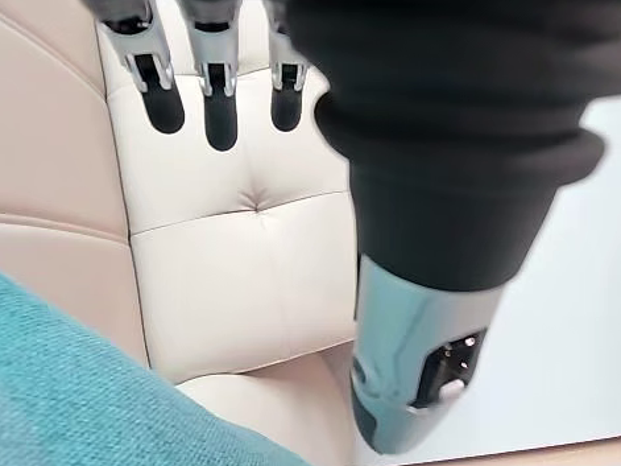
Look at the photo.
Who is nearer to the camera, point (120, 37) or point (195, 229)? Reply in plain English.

In the depth comparison of point (120, 37) and point (195, 229), the closer one is point (120, 37).

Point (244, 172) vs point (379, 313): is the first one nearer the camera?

nope

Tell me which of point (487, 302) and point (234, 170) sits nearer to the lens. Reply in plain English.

Measured from the camera, the closer of point (487, 302) and point (234, 170) is point (487, 302).

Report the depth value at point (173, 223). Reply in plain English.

Point (173, 223) is at a depth of 56.0 cm.

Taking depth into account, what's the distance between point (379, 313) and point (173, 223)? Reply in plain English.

The distance of point (379, 313) from point (173, 223) is about 52.9 cm.

